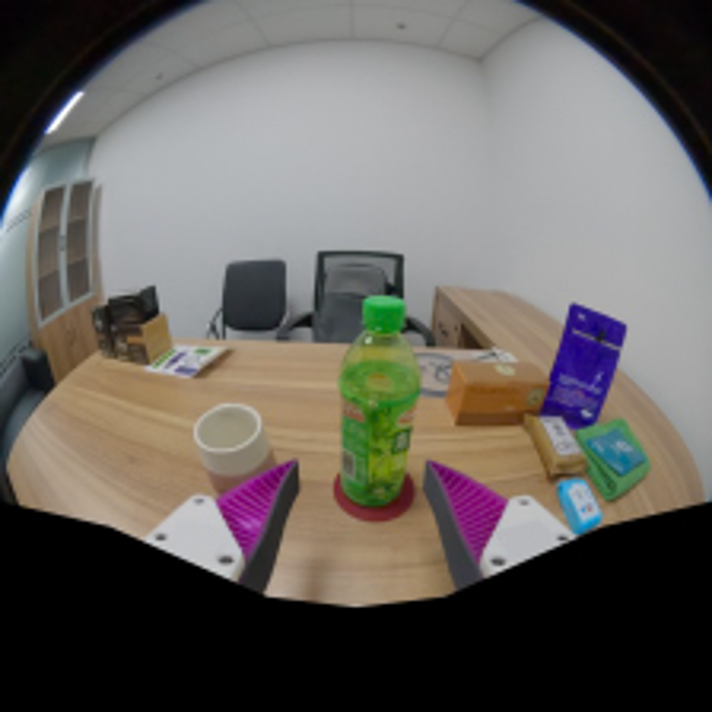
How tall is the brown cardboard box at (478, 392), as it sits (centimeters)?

~7.7 cm

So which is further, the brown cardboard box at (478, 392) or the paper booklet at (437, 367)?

The paper booklet

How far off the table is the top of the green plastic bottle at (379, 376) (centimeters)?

~20.3 cm

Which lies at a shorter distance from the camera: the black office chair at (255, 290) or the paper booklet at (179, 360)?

The paper booklet

